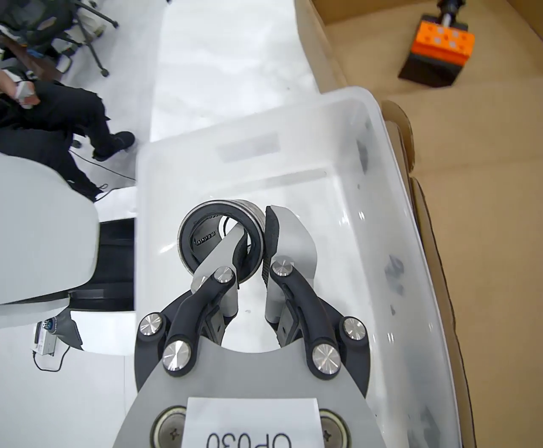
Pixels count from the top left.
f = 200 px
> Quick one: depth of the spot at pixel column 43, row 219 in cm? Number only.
26.2
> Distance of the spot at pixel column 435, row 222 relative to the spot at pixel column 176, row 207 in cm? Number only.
23.9
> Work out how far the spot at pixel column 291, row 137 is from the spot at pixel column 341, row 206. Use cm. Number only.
9.5
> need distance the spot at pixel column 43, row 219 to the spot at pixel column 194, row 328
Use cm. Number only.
32.5
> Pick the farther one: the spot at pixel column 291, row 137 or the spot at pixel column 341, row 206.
spot at pixel column 341, row 206
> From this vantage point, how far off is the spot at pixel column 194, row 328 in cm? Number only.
6.8
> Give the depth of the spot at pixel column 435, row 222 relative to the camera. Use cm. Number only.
14.9
